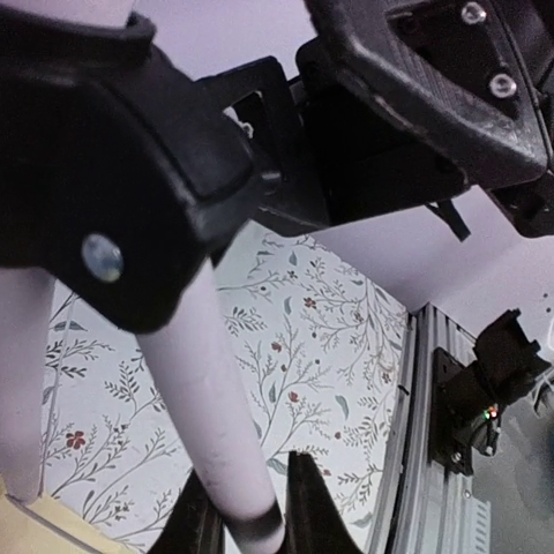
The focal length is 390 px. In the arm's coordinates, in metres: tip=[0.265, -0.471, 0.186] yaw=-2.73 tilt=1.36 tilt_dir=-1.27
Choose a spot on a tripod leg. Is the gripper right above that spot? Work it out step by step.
Tripod leg: at (14, 351)
Spot straight below the gripper: (125, 553)
Offset right in the picture: about -0.065 m
Offset up in the picture: about 0.006 m
Picture right, in the arm's axes = (cos(yaw), sin(yaw)) = (cos(-2.73), sin(-2.73)) = (-0.916, -0.400)
Picture up, in the arm's axes = (-sin(yaw), cos(yaw)) = (0.400, -0.916)
Move = offset right * picture right + offset up * picture up = -0.065 * (-0.916, -0.400) + 0.006 * (0.400, -0.916) = (0.062, 0.021) m
Target = tip + move = (0.265, -0.471) + (0.062, 0.021) = (0.327, -0.450) m
Length of the move = sqrt(0.062^2 + 0.021^2) = 0.065 m
Lined up (within 0.02 m)? 0.065 >= 0.02, so no
